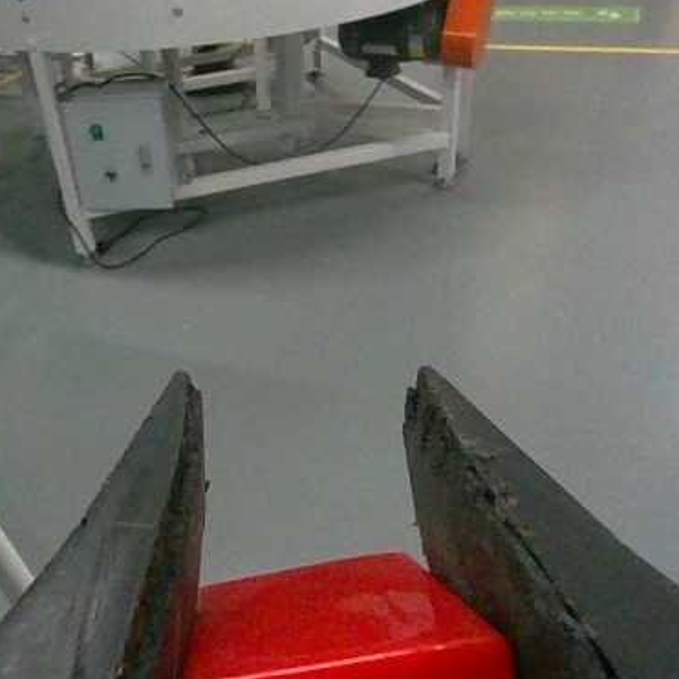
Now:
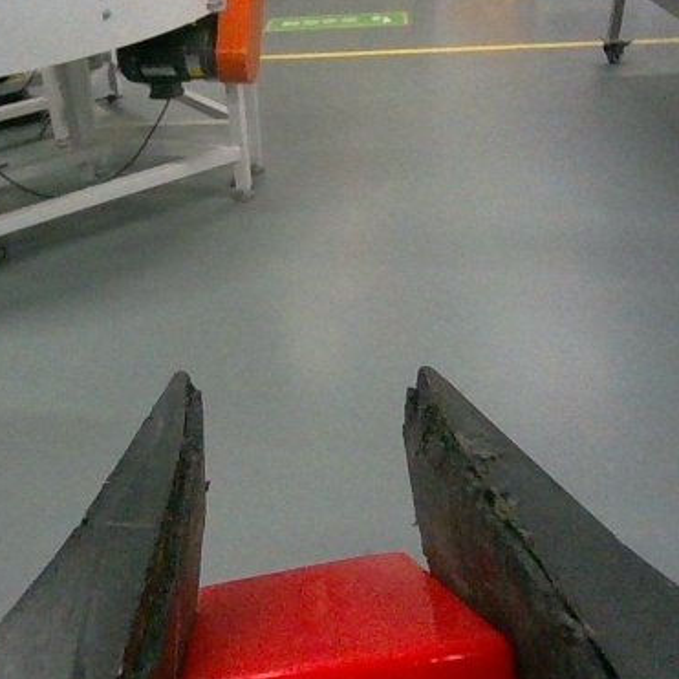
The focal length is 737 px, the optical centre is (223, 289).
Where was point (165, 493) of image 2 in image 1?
on the gripper
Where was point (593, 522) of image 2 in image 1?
on the gripper
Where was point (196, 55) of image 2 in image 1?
[420, 36]
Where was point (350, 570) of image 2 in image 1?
on the gripper
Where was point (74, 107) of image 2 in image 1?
[285, 78]
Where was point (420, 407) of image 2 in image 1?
on the gripper
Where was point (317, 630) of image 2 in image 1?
on the gripper
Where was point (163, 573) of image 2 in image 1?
on the gripper
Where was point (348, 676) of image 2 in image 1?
on the gripper
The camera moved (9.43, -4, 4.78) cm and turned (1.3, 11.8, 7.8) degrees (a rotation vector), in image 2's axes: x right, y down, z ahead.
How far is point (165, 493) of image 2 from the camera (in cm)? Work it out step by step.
Match in image 1: it moves with the camera, so can't triangulate
Depth by eye ~ 7.4 cm
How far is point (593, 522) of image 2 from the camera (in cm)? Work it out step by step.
Match in image 1: it moves with the camera, so can't triangulate
Depth by eye ~ 6.6 cm
